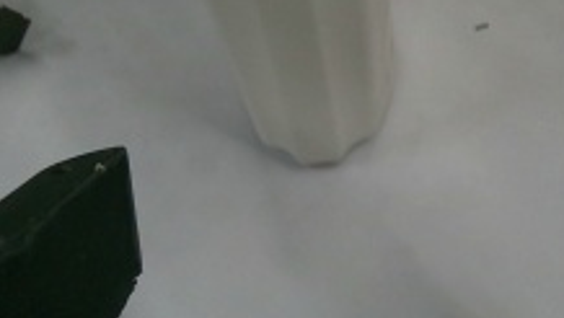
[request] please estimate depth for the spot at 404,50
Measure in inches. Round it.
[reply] 8 in
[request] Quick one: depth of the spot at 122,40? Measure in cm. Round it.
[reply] 24 cm
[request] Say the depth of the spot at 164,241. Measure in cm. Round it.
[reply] 19 cm
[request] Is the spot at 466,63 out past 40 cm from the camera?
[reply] No
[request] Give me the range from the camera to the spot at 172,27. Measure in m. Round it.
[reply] 0.24 m
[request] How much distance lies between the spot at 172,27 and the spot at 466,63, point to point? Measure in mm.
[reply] 123 mm
